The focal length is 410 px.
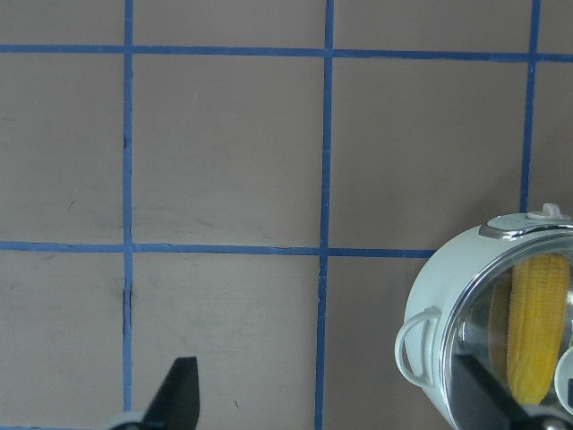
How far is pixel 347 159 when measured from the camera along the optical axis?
19.67 inches

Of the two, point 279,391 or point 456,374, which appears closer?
point 456,374

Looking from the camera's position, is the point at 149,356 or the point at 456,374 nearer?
the point at 456,374

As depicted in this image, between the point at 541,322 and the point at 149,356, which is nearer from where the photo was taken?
the point at 541,322

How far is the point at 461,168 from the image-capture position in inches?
19.66

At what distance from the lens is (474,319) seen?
1.583ft

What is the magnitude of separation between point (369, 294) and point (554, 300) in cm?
19.3

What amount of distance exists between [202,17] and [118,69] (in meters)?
0.118

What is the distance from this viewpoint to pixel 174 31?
19.41 inches

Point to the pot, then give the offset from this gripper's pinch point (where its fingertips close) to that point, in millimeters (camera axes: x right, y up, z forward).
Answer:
(439, 313), offset (127, -35, 227)

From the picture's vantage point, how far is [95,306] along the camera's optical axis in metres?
0.513

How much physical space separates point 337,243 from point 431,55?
250 millimetres

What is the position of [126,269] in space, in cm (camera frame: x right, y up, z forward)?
(-20.2, -6.8, 51.0)

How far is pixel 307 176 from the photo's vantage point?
0.501 metres

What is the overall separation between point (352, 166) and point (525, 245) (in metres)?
0.206

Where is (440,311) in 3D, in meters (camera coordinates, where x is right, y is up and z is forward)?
(0.141, -0.091, 0.389)

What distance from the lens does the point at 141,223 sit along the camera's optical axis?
19.94 inches

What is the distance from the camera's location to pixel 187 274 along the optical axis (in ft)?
1.672

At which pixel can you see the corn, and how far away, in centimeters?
(537,327), 41.5 centimeters
